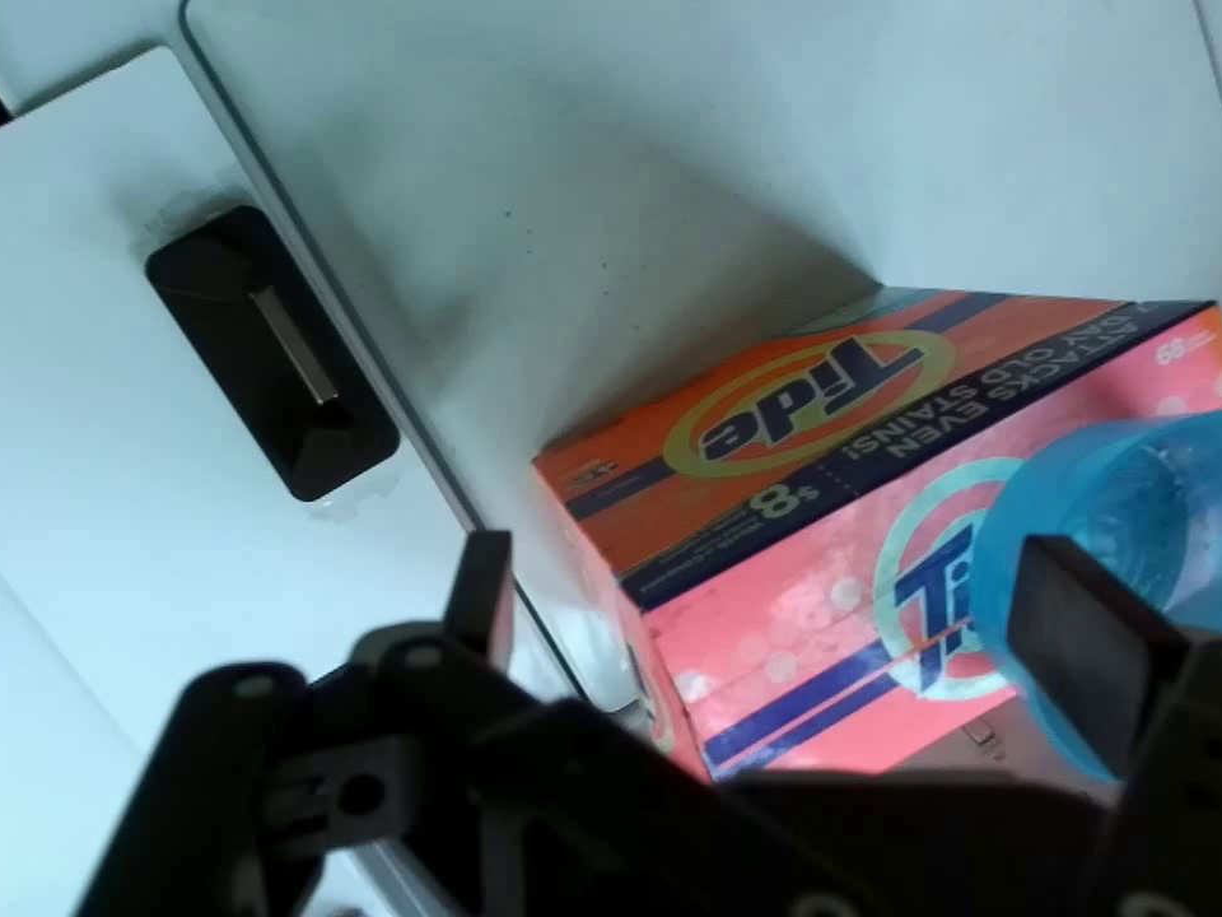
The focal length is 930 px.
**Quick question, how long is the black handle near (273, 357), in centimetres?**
I'd put the black handle near (273, 357) at 13.5 centimetres.

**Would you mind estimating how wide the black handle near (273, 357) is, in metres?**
0.061 metres or so.

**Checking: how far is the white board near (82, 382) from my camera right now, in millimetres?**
Approximately 446 millimetres.

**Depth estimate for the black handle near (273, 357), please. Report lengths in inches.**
Somewhere near 17.6 inches.

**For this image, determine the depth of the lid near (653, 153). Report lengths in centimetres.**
48.6 centimetres.

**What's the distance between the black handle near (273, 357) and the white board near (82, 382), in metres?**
approx 0.092 metres

